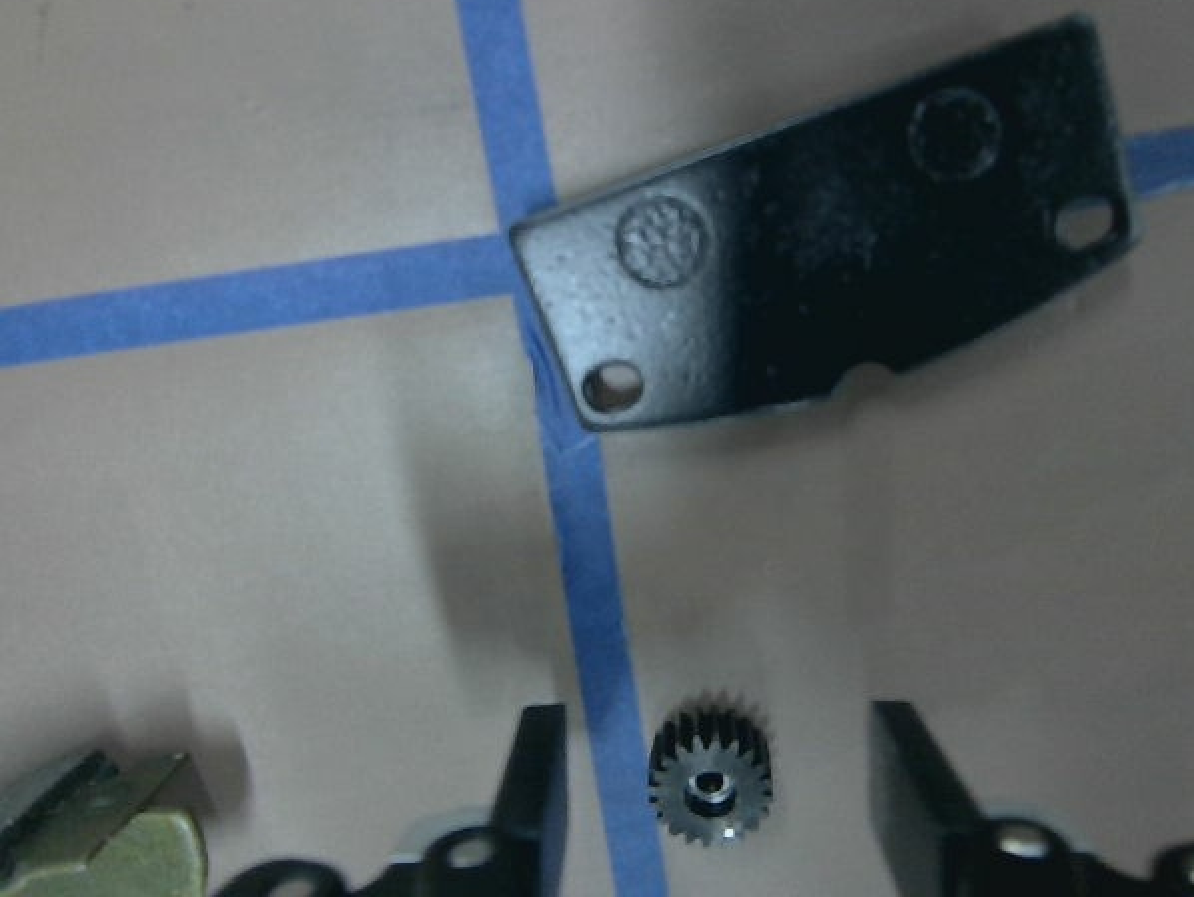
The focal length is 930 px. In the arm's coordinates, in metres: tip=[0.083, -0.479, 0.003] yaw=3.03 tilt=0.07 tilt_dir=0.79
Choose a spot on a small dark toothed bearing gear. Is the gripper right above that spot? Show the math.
Small dark toothed bearing gear: pixel (707, 762)
Going straight down, the gripper lands at: (716, 751)
Offset right in the image ≈ -0.001 m
Offset up in the image ≈ -0.002 m
Image right, in the arm's axes = (cos(yaw), sin(yaw)) = (cos(3.03), sin(3.03)) = (-0.994, 0.111)
Image up, in the arm's axes = (-sin(yaw), cos(yaw)) = (-0.111, -0.994)
Move = offset right × image right + offset up × image up = -0.001 × (-0.994, 0.111) + (-0.002) × (-0.111, -0.994) = (0.001, 0.002) m
New position = tip + move = (0.083, -0.479) + (0.001, 0.002) = (0.084, -0.477) m
Length of the move = √(0.001² + 0.002²) = 0.002 m
Lined up (within 0.02 m)? 0.002 < 0.02, so yes
